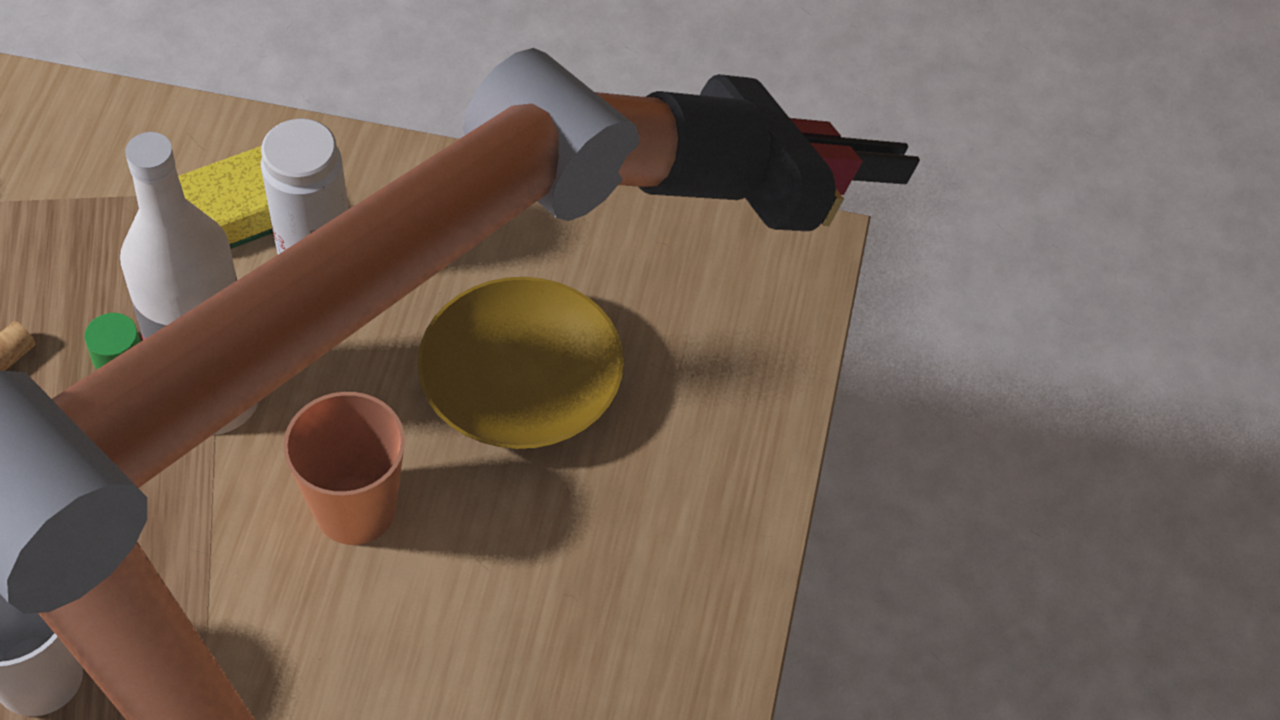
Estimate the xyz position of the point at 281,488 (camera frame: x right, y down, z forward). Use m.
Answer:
(-0.271, 0.097, 1.615)

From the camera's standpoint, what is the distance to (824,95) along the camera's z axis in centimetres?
299.5

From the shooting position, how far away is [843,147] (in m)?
1.32

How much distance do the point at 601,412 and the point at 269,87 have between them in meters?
1.50

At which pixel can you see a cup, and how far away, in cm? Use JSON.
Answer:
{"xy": [347, 460], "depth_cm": 160.3}

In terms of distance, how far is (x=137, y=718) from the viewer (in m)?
1.04

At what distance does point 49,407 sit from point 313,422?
2.257ft

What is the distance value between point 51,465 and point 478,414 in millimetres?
819

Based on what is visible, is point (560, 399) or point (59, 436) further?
point (560, 399)

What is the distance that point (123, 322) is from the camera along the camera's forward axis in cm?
165.7

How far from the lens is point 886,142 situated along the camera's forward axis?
1.35 m

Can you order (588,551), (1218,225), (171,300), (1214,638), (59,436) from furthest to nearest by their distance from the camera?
(1218,225)
(1214,638)
(588,551)
(171,300)
(59,436)

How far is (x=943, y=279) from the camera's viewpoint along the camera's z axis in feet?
9.27

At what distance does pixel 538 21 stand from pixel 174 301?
1.64m

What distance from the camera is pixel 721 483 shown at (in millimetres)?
1629

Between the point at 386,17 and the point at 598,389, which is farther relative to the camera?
the point at 386,17

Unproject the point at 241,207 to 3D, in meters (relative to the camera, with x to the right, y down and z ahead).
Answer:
(-0.320, -0.122, 1.713)

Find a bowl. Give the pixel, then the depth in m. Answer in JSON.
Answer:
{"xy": [520, 362], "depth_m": 1.679}

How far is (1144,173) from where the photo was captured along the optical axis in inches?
115.56
